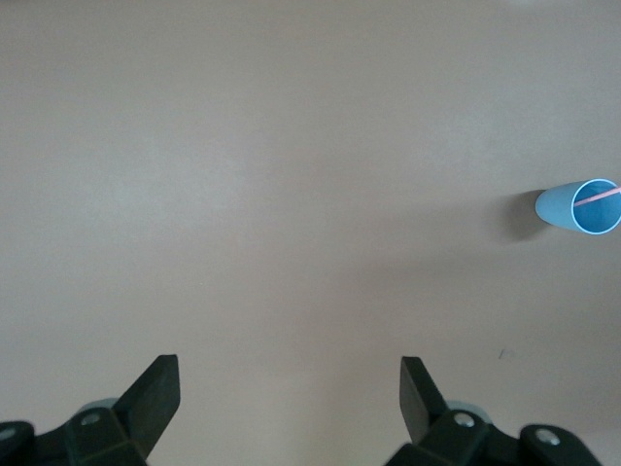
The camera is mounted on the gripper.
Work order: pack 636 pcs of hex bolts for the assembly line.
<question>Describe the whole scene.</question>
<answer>A mostly bare, pale grey surface fills the view, with soft reflections and a shadow on it. A light blue cup holding a thin pink stick stands near the right edge. Two black gripper fingers with visible screws reach in from the bottom.</answer>
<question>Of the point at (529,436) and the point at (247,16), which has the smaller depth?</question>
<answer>The point at (529,436).</answer>
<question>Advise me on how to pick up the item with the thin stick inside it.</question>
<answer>Grip its sides gently, keeping it upright.</answer>
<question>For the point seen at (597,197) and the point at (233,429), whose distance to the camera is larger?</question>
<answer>The point at (233,429).</answer>
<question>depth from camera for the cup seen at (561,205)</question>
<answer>556 mm.</answer>
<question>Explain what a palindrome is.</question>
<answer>A palindrome is a word or phrase that reads the same forwards and backwards, such as "level".</answer>
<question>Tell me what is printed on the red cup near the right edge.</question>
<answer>The cup near the right edge is light blue, not red, and no print is visible on it.</answer>
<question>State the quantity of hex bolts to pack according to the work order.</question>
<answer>636 pcs</answer>
